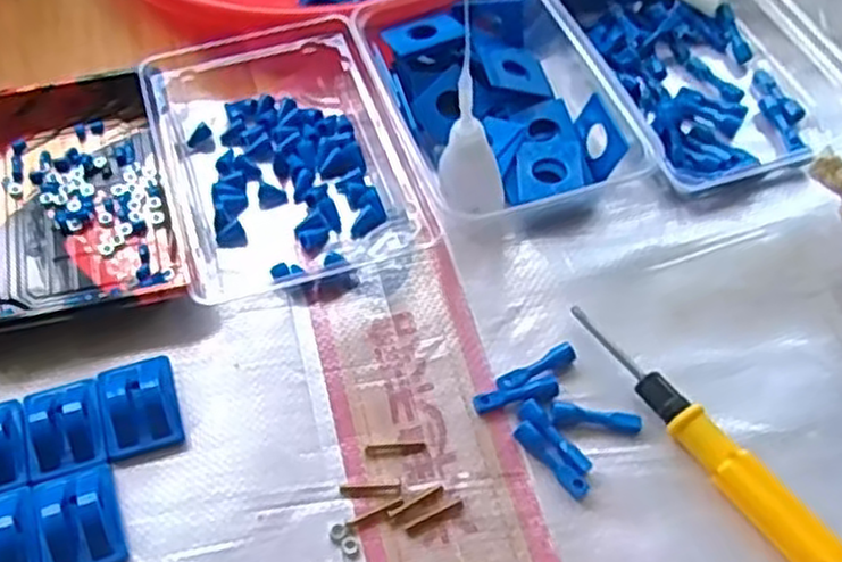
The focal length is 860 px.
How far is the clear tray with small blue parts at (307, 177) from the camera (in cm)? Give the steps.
Edges: (256, 33), (317, 281)
Actual span ≈ 13.5 cm
Span in the image = √((317 - 256)² + (281 - 33)²) = 255 px
Distance from the camera = focal length × actual span / span in the image = 860 × 13.5 / 255 = 45.5 cm
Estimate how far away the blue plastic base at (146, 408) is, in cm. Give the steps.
Edges: (131, 363), (150, 454)
Actual span ≈ 4.2 cm
Span in the image = √((150 - 131)² + (454 - 363)²) = 93 px
Distance from the camera = focal length × actual span / span in the image = 860 × 4.2 / 93 = 38.8 cm
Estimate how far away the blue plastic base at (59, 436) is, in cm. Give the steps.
Edges: (58, 387), (71, 471)
Actual span ≈ 3.7 cm
Span in the image = √((71 - 58)² + (471 - 387)²) = 85 px
Distance from the camera = focal length × actual span / span in the image = 860 × 3.7 / 85 = 37.4 cm
